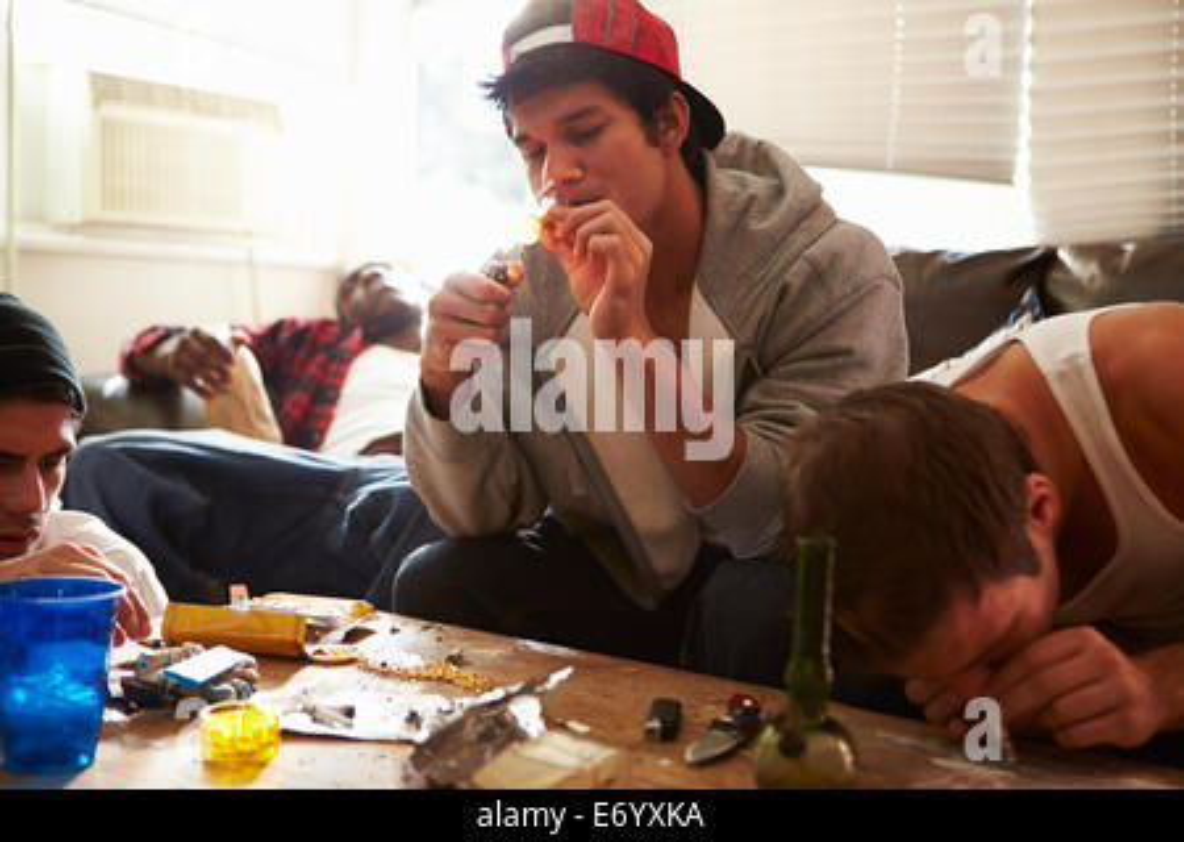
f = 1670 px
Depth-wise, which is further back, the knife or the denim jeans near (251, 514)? denim jeans
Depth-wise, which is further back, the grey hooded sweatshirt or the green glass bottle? grey hooded sweatshirt
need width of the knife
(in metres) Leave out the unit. 0.03
